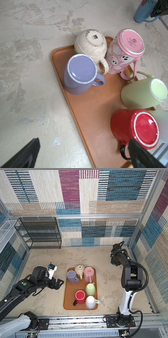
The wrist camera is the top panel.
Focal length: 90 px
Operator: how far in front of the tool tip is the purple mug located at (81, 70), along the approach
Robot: Approximately 14.7 centimeters.
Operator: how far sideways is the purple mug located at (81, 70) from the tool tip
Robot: Estimate: 0.4 centimeters left.
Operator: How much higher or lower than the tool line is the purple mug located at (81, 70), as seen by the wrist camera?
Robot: Target offset 0.8 centimeters up.
